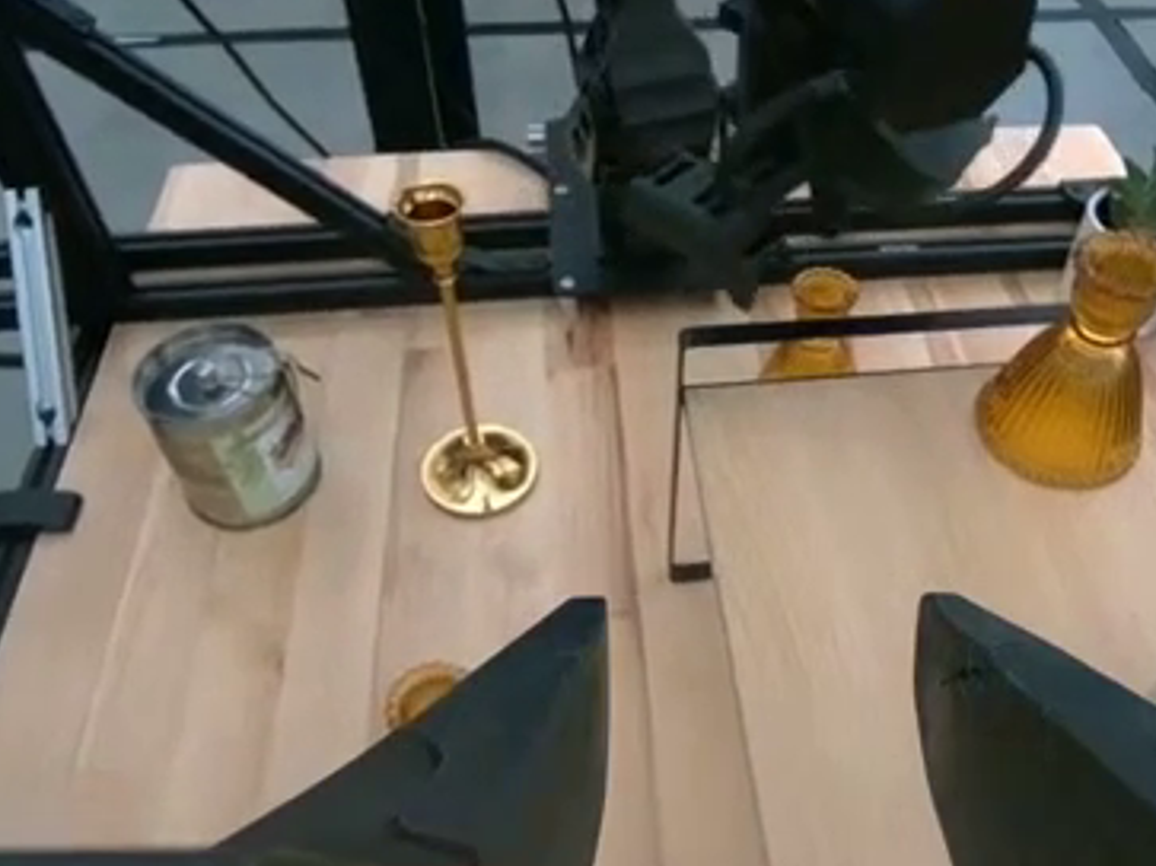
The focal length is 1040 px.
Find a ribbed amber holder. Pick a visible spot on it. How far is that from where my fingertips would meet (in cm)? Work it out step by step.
Where the fingertips would meet: at (772, 636), depth ≈ 10.9 cm
Ribbed amber holder: at (1058, 402), depth ≈ 41.8 cm
Ahead = object depth - fingertip depth = 41.8 - 10.9 = 30.9 cm
Right of the fingertips ≈ 14.6 cm
Down from the fingertips ≈ -4.2 cm
Distance = √(ahead² + right² + down²) = √(30.9² + 14.6² + (-4.2)²) = 34.4 cm
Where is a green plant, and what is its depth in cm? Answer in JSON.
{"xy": [1151, 195], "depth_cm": 66.6}
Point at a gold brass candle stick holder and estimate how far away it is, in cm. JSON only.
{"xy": [479, 469], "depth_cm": 61.4}
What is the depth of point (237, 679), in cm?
52.5
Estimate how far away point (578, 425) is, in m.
0.643
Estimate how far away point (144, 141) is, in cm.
204.7
